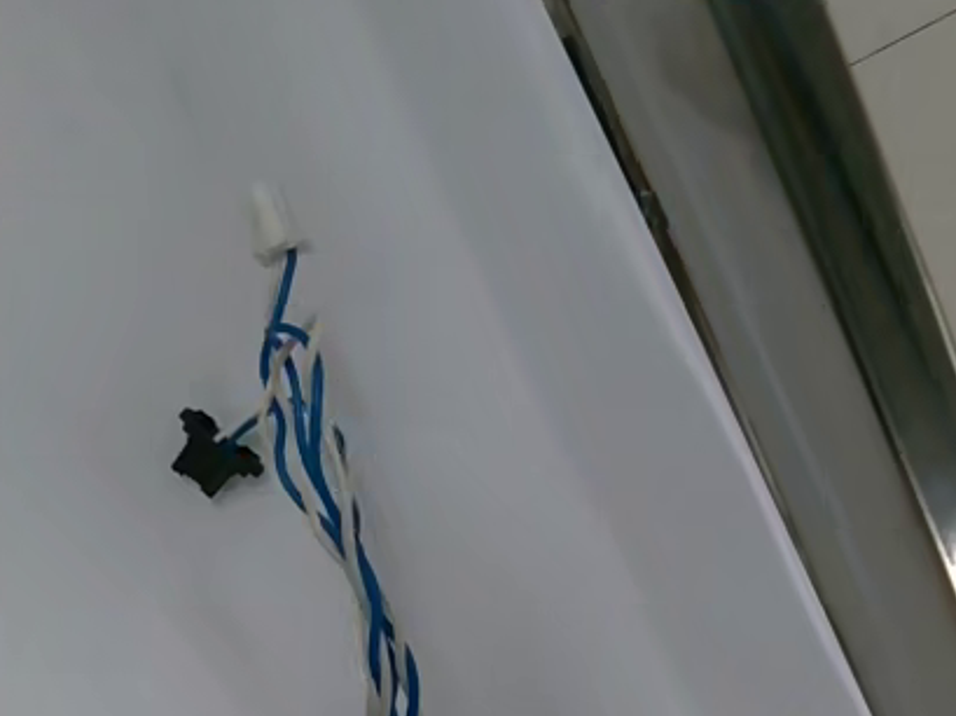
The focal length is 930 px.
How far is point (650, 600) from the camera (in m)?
0.15
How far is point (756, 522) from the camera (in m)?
0.15
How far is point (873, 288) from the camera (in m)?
0.11
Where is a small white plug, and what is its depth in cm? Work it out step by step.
Pixel: (272, 228)
Edge pixels: (253, 189), (282, 255)
Size in pixels = √((282 - 253)² + (255 - 189)²) = 72 px
Real size ≈ 1.1 cm
Depth = focal length · real size / size in pixels = 930 · 1.1 / 72 = 14.2 cm
